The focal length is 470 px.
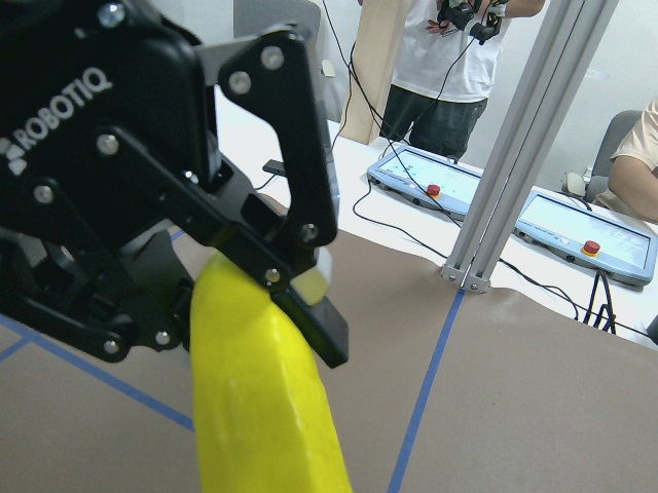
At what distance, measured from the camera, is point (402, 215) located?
1.049 metres

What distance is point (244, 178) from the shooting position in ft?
0.482

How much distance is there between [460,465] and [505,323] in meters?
0.240

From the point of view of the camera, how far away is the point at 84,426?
16.90 inches

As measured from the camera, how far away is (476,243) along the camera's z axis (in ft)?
2.123

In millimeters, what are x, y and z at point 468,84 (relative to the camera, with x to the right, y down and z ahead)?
(443, -511, 1512)

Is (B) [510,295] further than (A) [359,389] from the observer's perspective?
Yes

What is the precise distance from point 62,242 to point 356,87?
120.6 cm

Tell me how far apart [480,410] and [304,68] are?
494 millimetres

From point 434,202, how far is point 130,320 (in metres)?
0.954

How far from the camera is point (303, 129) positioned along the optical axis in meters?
0.117

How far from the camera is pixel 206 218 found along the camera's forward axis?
0.130m

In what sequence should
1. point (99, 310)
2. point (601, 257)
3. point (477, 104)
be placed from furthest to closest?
point (477, 104) → point (601, 257) → point (99, 310)

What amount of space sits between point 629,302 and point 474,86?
0.883 m

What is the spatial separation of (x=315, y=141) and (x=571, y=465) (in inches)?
19.80

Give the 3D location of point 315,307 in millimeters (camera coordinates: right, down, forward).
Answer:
(-5, 21, 155)

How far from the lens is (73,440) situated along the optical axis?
16.47 inches

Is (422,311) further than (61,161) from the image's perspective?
Yes

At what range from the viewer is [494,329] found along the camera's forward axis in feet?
2.059

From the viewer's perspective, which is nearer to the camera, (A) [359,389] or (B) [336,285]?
(A) [359,389]

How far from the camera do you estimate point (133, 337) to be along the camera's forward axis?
0.163m

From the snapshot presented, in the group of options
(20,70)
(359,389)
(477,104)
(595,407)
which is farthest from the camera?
(477,104)

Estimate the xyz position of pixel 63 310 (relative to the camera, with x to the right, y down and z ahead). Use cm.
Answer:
(-8.7, 2.2, 15.5)
